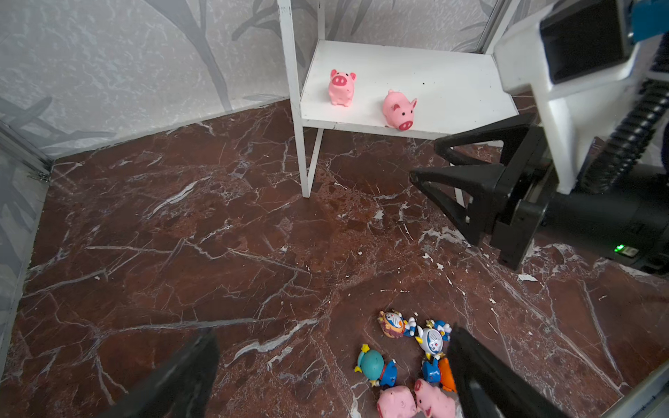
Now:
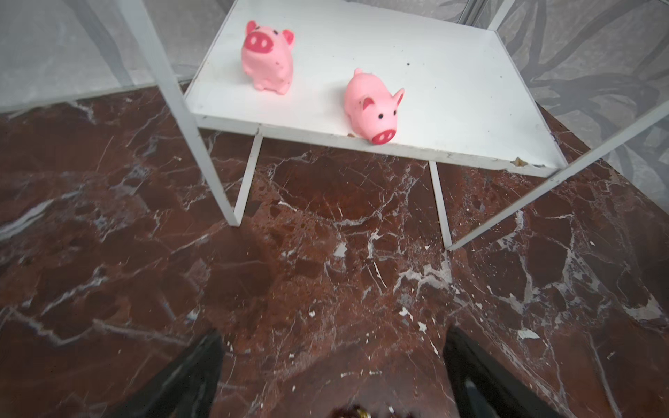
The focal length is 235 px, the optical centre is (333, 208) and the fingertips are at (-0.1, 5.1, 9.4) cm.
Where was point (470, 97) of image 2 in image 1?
[464, 101]
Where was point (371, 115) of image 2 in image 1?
[398, 113]
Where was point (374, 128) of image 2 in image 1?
[399, 120]
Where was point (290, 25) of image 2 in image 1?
[351, 68]
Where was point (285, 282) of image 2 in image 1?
[340, 233]
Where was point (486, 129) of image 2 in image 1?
[473, 120]
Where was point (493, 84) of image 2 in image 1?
[482, 92]
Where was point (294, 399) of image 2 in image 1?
[349, 301]
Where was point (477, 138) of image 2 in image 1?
[466, 125]
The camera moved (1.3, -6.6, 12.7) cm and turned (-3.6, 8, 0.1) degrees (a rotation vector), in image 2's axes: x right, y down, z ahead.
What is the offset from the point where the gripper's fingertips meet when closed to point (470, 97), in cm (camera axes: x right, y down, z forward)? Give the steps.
Match in image 1: (464, 101)
Lens distortion: small
With the camera's turn undone = (464, 101) rotated by (3.6, -8, -0.1) degrees = (427, 90)
Parallax in x = 427 - 470 = -43 px
Pixels from centre = 427 - 333 = 94 px
Depth = (focal length · move right - pixels from centre · move ahead) / parallax = (235 · 1.3 - 94 · 12.7) / (-43) = (305.5 - 1193.8) / (-43) = -888.3 / (-43) = 20.7 cm
Right of the camera ≈ 12.1 cm
Down from the camera ≈ -9.1 cm
Offset = (right, down, depth) - fingertips = (12.1, -9.1, 20.7) - (-0.1, 5.1, 9.4) = (12.2, -14.2, 11.3) cm
Between the fingers? no
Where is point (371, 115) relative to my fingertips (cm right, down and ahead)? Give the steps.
Match in image 1: (398, 113)
Lens distortion: small, but non-square pixels can throw off triangulation
Depth ≈ 14.9 cm
Right of the camera ≈ 2.4 cm
Down from the camera ≈ -5.5 cm
Offset = (right, down, depth) - fingertips = (2.4, -5.5, 14.9) - (-0.1, 5.1, 9.4) = (2.5, -10.6, 5.5) cm
Between the fingers? no
